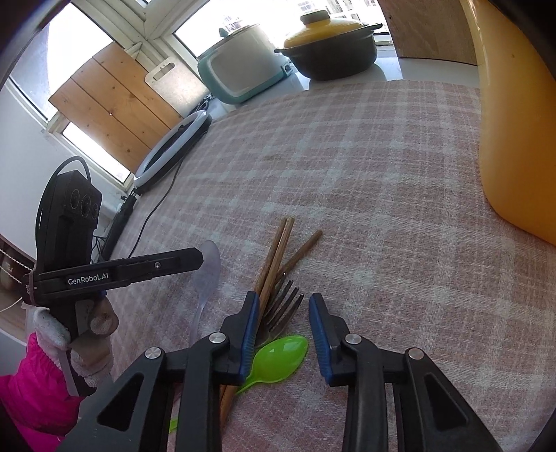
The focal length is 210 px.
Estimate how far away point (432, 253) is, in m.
0.104
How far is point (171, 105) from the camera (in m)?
0.514
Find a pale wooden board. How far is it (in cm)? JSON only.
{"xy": [139, 126], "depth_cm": 46.1}
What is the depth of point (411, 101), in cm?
16.4
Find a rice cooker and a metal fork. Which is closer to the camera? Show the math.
Rice cooker: pixel (242, 65), depth ≈ 31.0 cm
Metal fork: pixel (277, 316), depth ≈ 13.3 cm
Compare the depths: 13.3 < 31.0
Closer: metal fork
